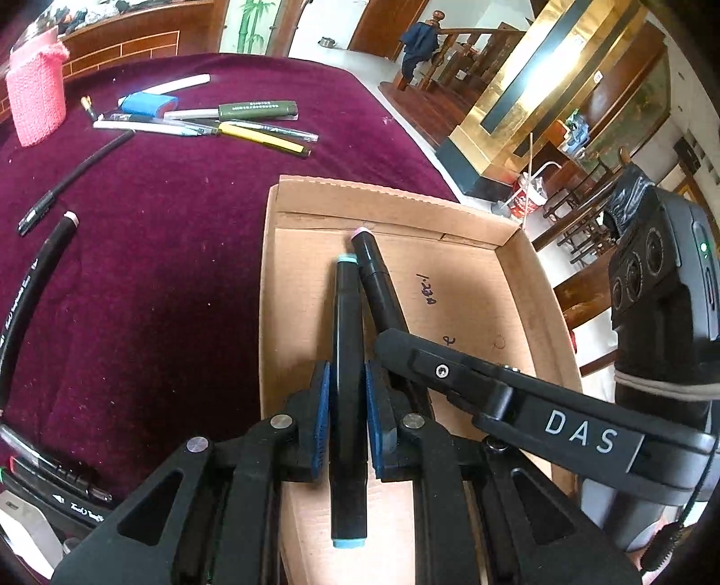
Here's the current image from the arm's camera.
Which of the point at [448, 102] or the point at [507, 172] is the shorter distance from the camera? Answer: The point at [507, 172]
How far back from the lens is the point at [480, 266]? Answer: 21.4cm
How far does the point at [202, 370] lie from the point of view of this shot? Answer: 12.3cm
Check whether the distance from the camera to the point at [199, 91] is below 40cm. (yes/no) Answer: Yes
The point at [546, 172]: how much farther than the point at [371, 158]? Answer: 140.4cm
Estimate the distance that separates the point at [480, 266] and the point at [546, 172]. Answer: 231.9cm
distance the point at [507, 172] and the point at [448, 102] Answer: 117.8cm
